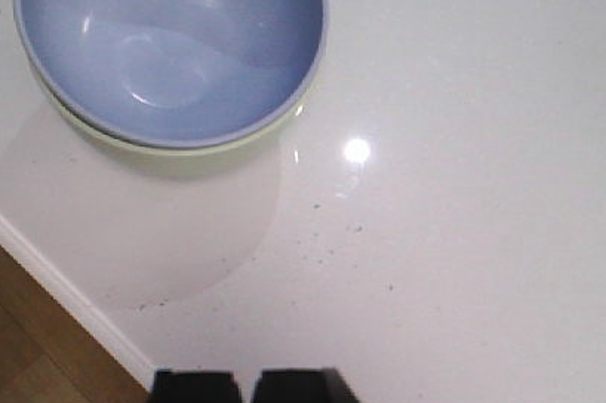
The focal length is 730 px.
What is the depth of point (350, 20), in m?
0.41
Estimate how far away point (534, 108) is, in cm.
39.3
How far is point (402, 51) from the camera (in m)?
0.40
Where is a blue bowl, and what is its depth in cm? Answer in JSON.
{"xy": [171, 15], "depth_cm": 37.2}
